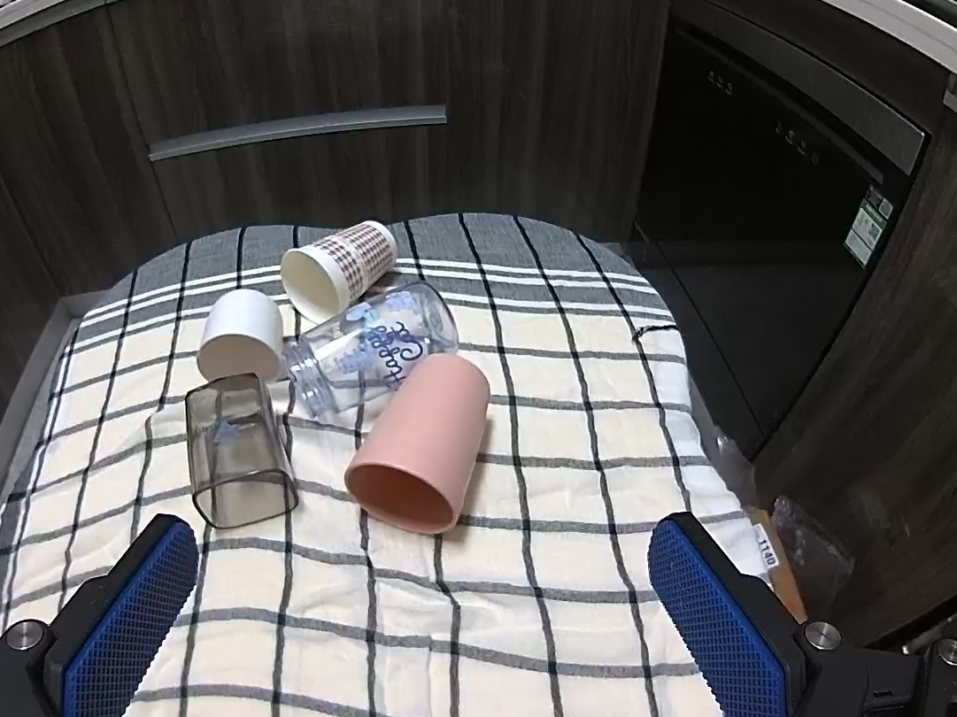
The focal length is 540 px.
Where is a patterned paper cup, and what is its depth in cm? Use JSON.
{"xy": [340, 277], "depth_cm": 44.2}
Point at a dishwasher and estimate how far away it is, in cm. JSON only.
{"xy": [768, 143], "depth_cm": 58.4}
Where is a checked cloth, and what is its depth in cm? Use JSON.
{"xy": [414, 682], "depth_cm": 27.6}
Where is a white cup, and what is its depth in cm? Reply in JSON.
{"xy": [242, 337], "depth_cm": 38.9}
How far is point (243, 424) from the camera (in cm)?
35.5
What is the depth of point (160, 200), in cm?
100.7
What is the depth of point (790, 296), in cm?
60.0
